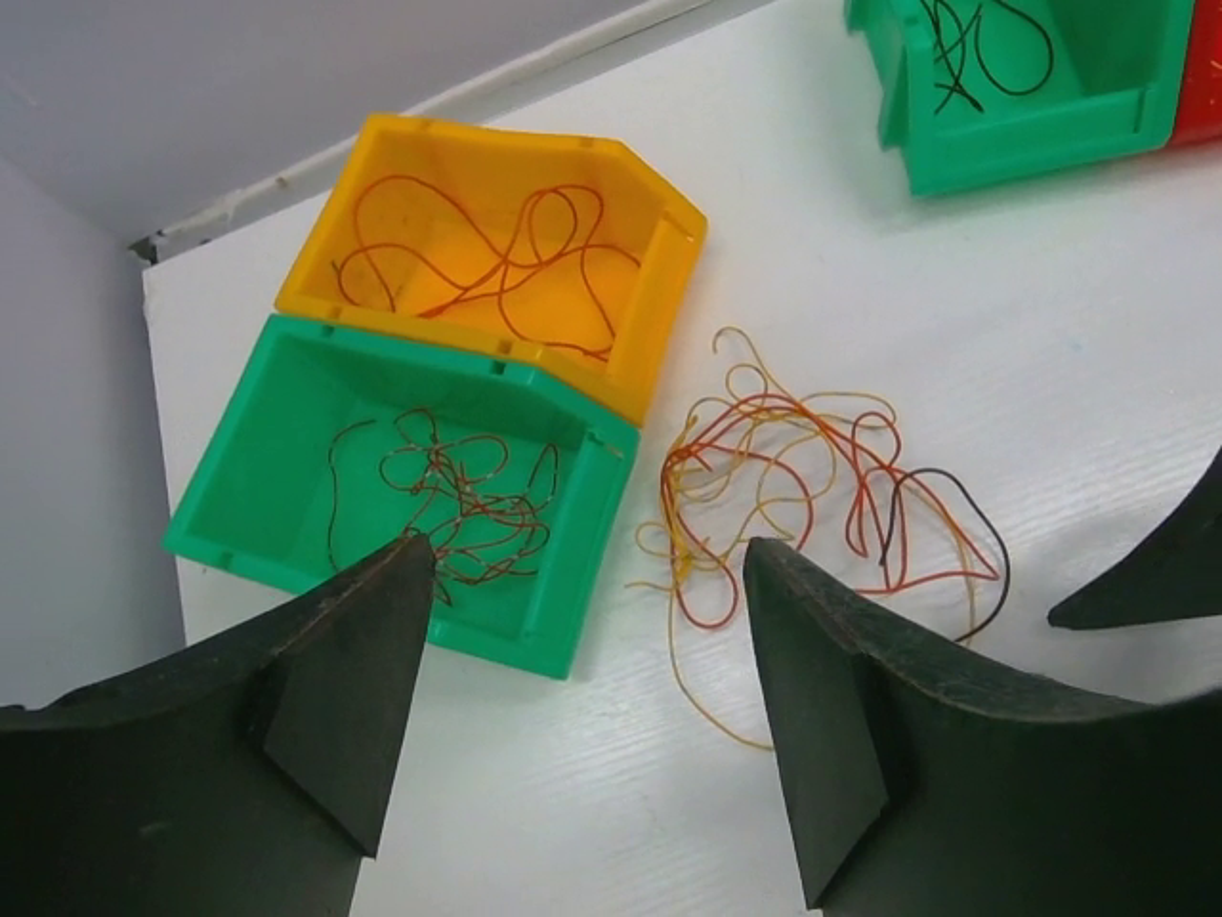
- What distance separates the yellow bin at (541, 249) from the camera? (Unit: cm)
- 42.5 cm
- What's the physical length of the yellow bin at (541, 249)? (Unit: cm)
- 18.1 cm
